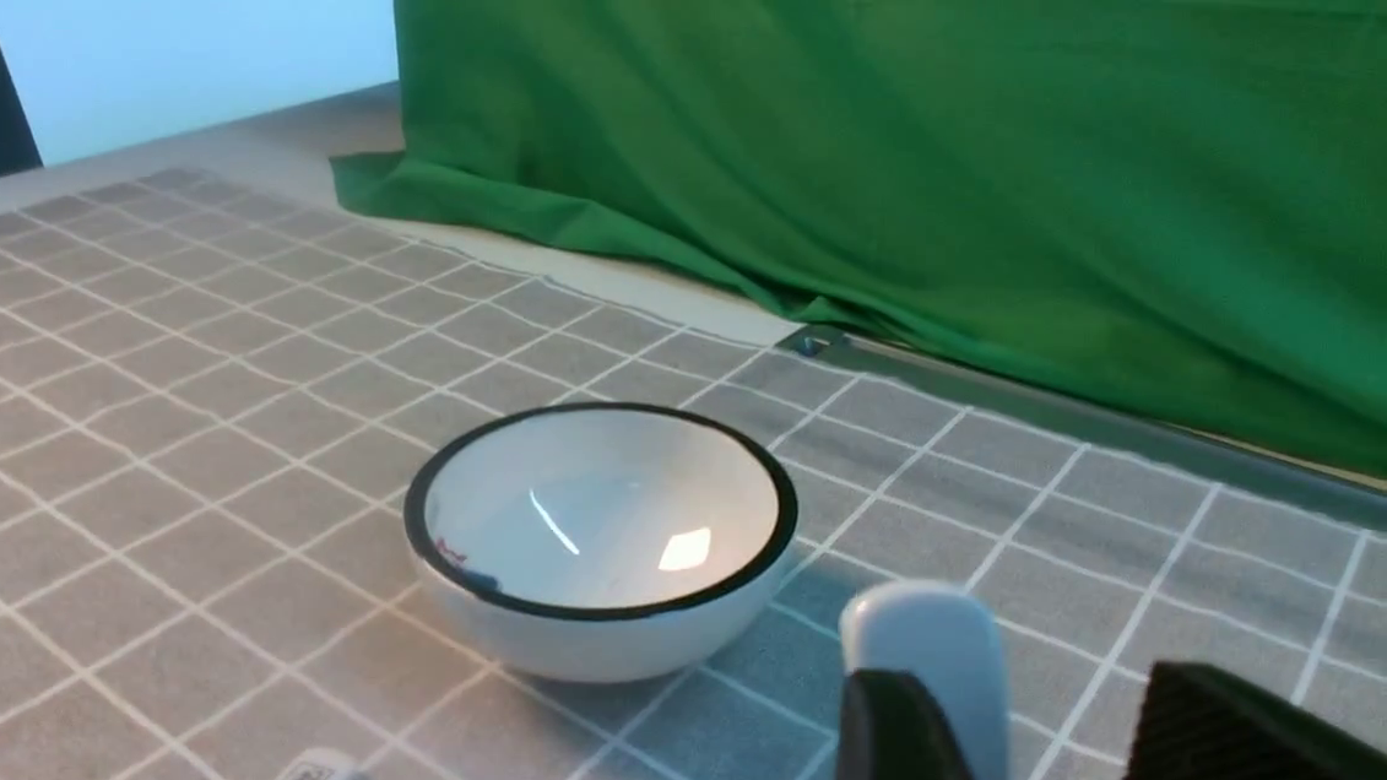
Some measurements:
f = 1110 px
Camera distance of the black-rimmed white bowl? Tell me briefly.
Roughly 35.8 centimetres.
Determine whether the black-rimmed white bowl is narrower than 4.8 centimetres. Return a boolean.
False
